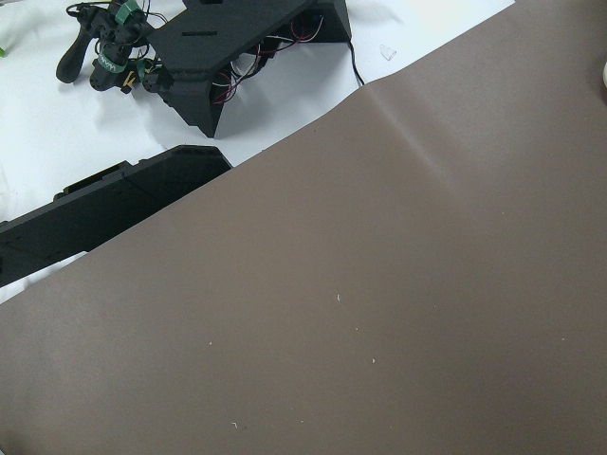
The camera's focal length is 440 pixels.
**Camera-to-spot at pixel <498, 85> range, in cm? Leave out the unit.**
49.7

**The spot at pixel <235, 236>: less than 20 centimeters from camera?**
No

**Which is further into the scene, the spot at pixel <267, 341> or the spot at pixel <371, 62>?**
spot at pixel <371, 62>

**depth of the spot at pixel <382, 269>
I need it in cm. Leave out the unit.**
46.1

**please estimate depth for the spot at pixel <493, 384>
I need it in cm. Leave out the unit.**
40.8

**Give the depth of the spot at pixel <382, 383> relative to the camera. I need it in cm. Leave out the unit.**
42.8

**Say how far the spot at pixel <498, 85> is from the spot at pixel <235, 236>. I need it in cm. Leave out the unit.**
34.3

